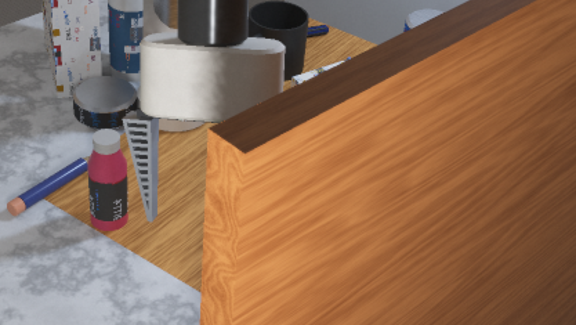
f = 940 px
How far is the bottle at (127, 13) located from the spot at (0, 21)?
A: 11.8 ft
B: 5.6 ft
B
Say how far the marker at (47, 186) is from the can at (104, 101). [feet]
0.5 ft
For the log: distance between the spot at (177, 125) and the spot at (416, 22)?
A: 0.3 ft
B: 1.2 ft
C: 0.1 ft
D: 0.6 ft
B
